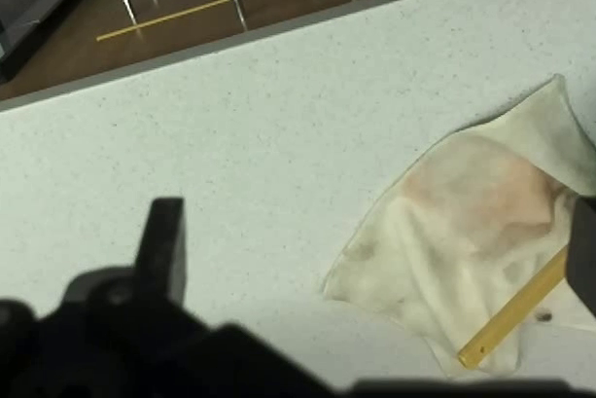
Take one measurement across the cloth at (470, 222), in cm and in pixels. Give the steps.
True size ≈ 24.9 cm
Edge pixels: (393, 320), (568, 102)
Apparent size = √((568 − 393)² + (320 − 102)²) = 280 px
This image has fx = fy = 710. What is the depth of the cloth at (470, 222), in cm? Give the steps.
Depth = focal length × true size ÷ apparent size = 710 × 24.9 ÷ 280 = 63.1 cm
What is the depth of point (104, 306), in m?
0.113
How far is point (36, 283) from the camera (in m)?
0.700
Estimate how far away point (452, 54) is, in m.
0.547
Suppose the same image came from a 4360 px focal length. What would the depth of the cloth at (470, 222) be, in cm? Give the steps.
Depth = focal length × true size ÷ apparent size = 4360 × 24.9 ÷ 280 = 387.7 cm
